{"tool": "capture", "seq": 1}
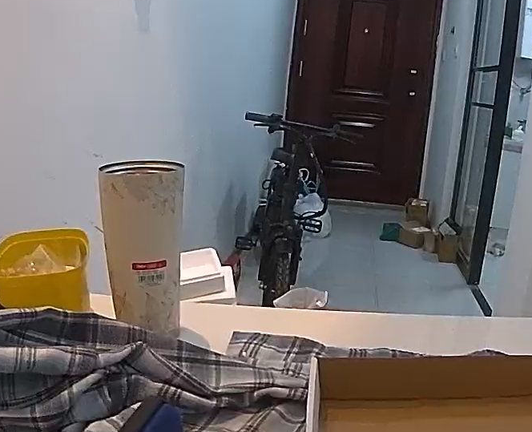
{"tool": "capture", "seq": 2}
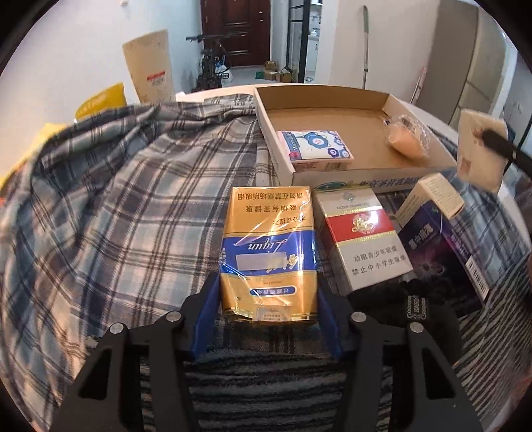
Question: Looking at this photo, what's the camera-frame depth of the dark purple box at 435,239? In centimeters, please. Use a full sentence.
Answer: Measured from the camera, the dark purple box at 435,239 is 11 cm away.

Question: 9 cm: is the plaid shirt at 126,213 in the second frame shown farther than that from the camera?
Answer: yes

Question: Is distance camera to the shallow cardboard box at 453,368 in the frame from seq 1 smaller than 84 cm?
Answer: yes

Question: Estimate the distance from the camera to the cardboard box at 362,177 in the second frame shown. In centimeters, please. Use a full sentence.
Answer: The range from the camera to the cardboard box at 362,177 in the second frame shown is 16 cm.

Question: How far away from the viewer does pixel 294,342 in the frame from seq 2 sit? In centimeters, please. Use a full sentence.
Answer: The camera sees pixel 294,342 in the frame from seq 2 at a depth of 11 cm.

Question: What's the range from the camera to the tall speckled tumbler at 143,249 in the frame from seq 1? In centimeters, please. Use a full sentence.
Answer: Seen from the camera, the tall speckled tumbler at 143,249 in the frame from seq 1 lies at a depth of 43 cm.

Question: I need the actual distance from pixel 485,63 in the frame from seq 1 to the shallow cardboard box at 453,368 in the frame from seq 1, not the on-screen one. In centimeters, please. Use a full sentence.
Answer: Measured point to point, pixel 485,63 in the frame from seq 1 and the shallow cardboard box at 453,368 in the frame from seq 1 are 267 cm apart.

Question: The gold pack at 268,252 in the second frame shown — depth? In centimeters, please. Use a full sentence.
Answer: In camera coordinates, the gold pack at 268,252 in the second frame shown has a depth of 11 cm.

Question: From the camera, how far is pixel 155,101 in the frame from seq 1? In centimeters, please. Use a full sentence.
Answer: Relative to the camera, pixel 155,101 in the frame from seq 1 sits at a depth of 150 cm.

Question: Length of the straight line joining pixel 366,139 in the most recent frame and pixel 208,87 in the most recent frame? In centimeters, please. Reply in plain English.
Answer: Straight-line distance, pixel 366,139 in the most recent frame to pixel 208,87 in the most recent frame: 172 cm.

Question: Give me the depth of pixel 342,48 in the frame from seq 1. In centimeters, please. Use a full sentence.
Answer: Pixel 342,48 in the frame from seq 1 appears at a camera distance of 392 cm.

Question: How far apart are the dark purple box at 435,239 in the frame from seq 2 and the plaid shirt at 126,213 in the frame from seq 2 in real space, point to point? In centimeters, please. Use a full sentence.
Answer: Going straight from the dark purple box at 435,239 in the frame from seq 2 to the plaid shirt at 126,213 in the frame from seq 2 covers 27 cm.

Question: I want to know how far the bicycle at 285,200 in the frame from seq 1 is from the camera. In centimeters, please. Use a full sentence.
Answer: The camera's distance to the bicycle at 285,200 in the frame from seq 1 comes out to 254 cm.

